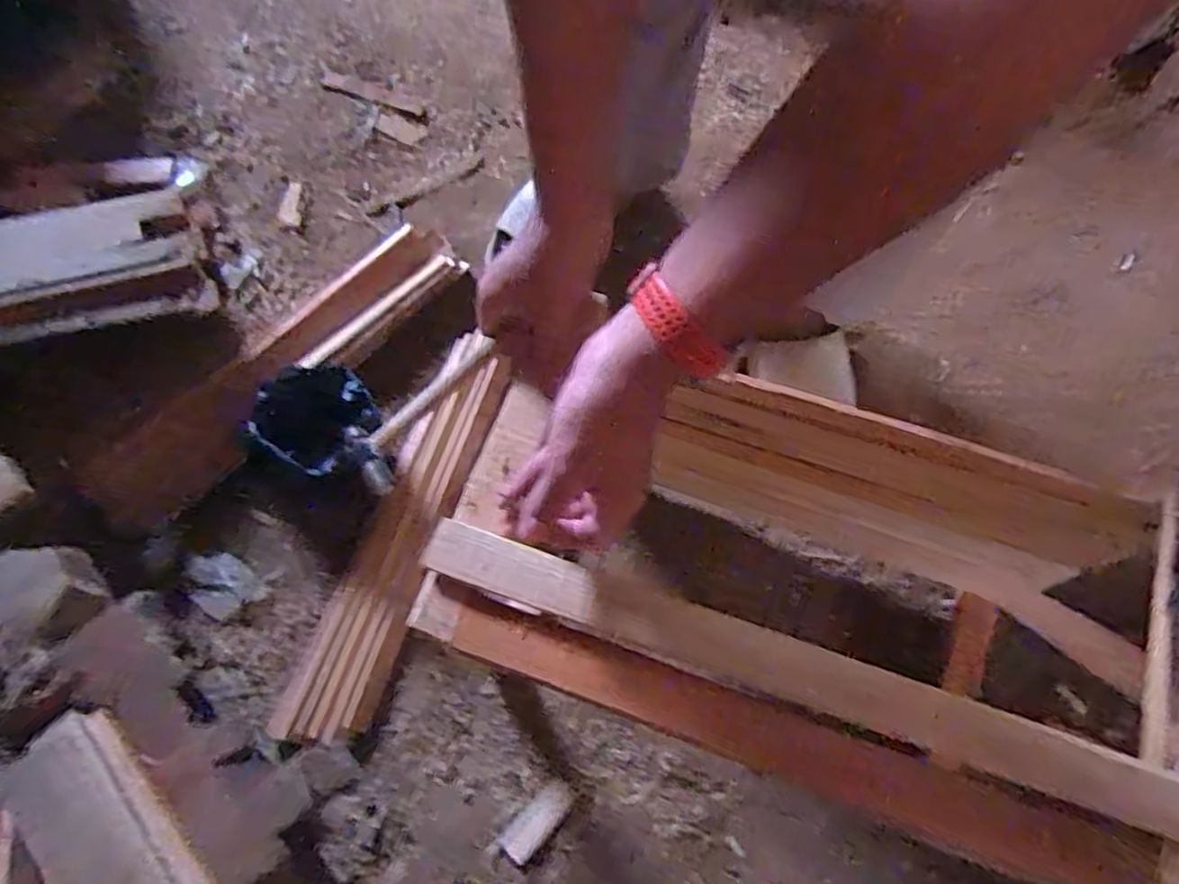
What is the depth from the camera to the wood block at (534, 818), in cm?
70.9
